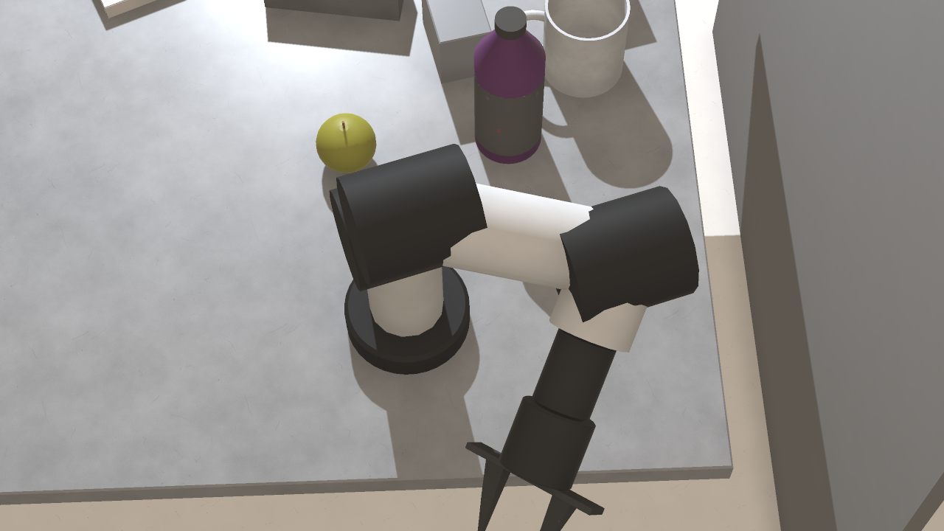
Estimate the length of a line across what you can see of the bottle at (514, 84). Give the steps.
True size ≈ 6.7 cm
Opposite edges: (474, 84), (543, 84)
Apparent size = 543 − 474 = 69 px
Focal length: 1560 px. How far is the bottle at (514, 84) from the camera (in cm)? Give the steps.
Depth = focal length × true size / apparent size = 1560 × 6.7 / 69 = 151.5 cm
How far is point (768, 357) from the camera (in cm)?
224.7
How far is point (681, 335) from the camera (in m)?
1.51
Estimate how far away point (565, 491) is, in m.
1.27
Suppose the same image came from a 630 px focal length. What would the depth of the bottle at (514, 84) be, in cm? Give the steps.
Depth = focal length × true size / apparent size = 630 × 6.7 / 69 = 61.2 cm
